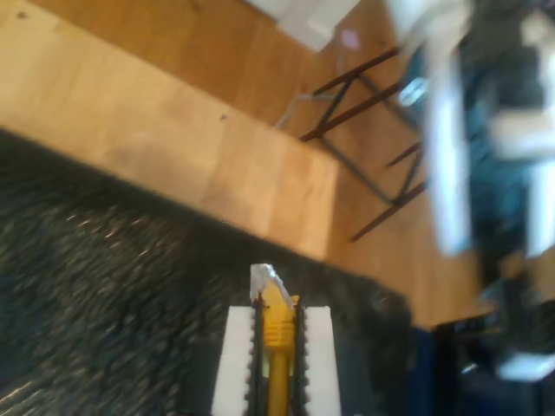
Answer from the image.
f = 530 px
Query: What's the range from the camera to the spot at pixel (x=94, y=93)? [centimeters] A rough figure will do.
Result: Its depth is about 61 centimeters.
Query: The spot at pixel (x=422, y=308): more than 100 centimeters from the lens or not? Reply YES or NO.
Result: YES
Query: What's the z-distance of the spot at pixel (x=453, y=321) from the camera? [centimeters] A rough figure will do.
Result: 72 centimeters, roughly.
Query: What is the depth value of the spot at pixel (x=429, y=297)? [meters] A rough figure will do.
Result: It's about 1.98 meters away.
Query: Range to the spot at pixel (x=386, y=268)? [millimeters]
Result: Its depth is about 1904 millimeters.
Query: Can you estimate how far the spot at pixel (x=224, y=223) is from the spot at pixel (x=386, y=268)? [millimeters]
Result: About 1465 millimeters apart.
